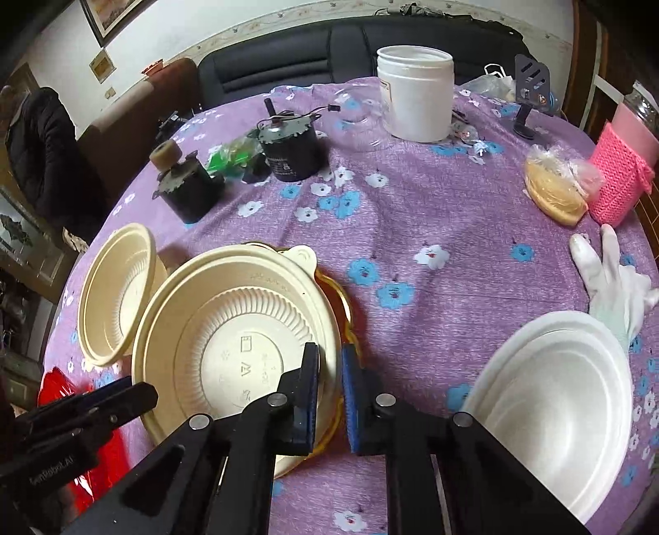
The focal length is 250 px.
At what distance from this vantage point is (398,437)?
6.0 centimetres

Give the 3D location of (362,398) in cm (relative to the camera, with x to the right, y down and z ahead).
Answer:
(1.2, 3.9, 7.9)

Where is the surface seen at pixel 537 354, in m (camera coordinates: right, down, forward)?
(0.120, 0.040, 0.102)

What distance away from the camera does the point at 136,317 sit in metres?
0.150

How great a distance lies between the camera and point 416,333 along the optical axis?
153mm

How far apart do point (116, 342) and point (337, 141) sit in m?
0.330

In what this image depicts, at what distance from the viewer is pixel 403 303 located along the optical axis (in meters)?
0.160

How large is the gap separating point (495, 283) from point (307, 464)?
0.181 metres

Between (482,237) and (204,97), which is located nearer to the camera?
(482,237)

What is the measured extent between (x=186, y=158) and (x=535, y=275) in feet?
1.159

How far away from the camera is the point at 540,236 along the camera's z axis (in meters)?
0.163

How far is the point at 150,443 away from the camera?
0.149 meters

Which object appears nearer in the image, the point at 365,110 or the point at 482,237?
the point at 482,237

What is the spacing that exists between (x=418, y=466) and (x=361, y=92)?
43.2 cm

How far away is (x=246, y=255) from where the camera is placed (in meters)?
0.152

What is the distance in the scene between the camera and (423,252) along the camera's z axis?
0.173m

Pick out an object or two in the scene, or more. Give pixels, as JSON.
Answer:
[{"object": "plain white bowl", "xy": [551, 407]}]

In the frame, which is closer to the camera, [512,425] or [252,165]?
[512,425]
